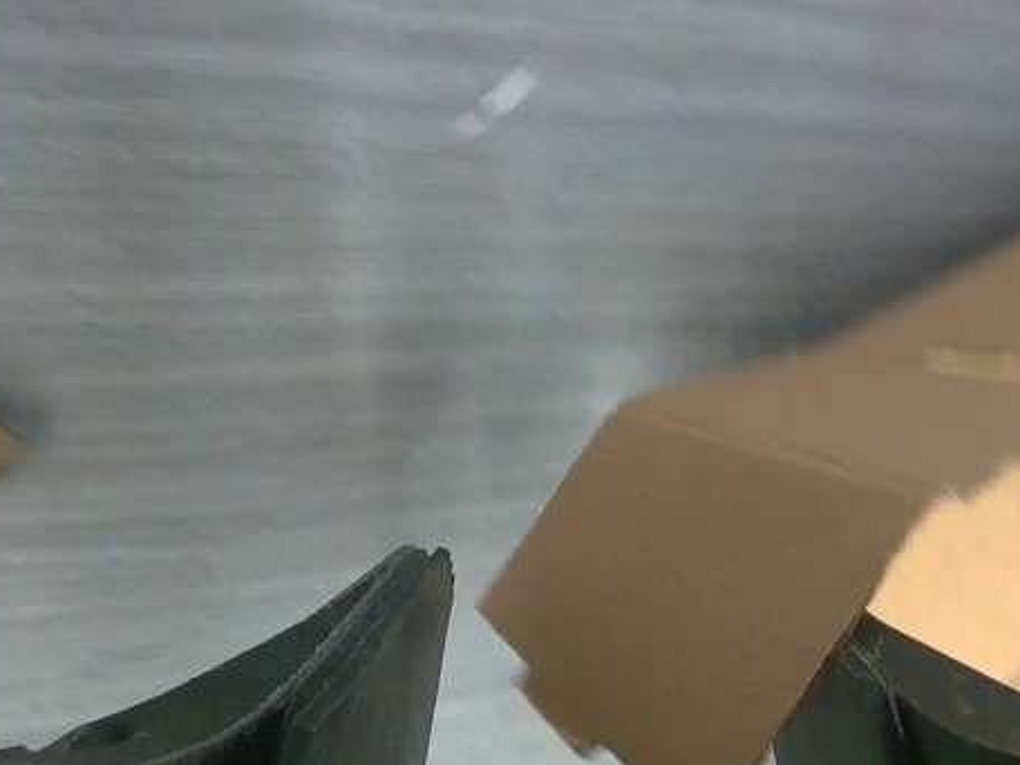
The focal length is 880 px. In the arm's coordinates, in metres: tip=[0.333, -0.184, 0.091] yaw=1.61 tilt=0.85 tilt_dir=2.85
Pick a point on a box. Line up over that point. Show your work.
Box: at (714, 529)
Spot straight below the gripper: (599, 575)
Offset right in the picture ≈ 0.008 m
Offset up in the picture ≈ 0.011 m
Picture right, in the arm's axes = (cos(yaw), sin(yaw)) = (cos(1.61), sin(1.61)) = (-0.039, 0.999)
Picture up, in the arm's axes = (-sin(yaw), cos(yaw)) = (-0.999, -0.039)
Move = offset right × picture right + offset up × picture up = 0.008 × (-0.039, 0.999) + 0.011 × (-0.999, -0.039) = (-0.011, 0.008) m
Goal = tip + move = (0.333, -0.184) + (-0.011, 0.008) = (0.322, -0.176) m
Distance to move = √((-0.011)² + 0.008²) = 0.014 m
Lined up before moving (within 0.02 m)? 0.014 < 0.02, so yes
